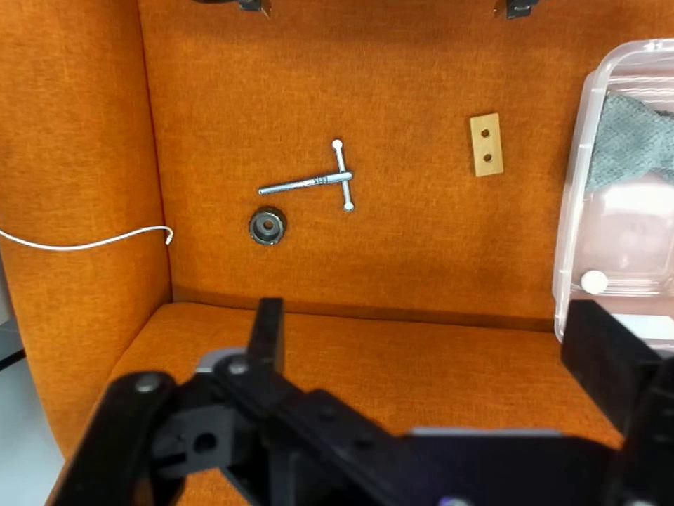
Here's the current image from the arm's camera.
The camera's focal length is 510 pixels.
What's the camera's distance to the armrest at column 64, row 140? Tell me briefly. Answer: 716 mm or so.
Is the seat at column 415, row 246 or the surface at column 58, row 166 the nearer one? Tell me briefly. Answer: Should be the surface at column 58, row 166.
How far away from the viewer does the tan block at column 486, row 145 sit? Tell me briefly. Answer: Roughly 777 mm.
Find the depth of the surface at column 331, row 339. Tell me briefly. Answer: Approximately 833 mm.
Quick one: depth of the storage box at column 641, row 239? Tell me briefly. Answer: Maybe 803 mm.
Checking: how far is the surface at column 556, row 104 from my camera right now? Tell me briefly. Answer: 752 mm or so.
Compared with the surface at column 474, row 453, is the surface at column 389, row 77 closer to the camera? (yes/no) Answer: no
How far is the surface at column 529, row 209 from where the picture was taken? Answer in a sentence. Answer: That's 811 mm.
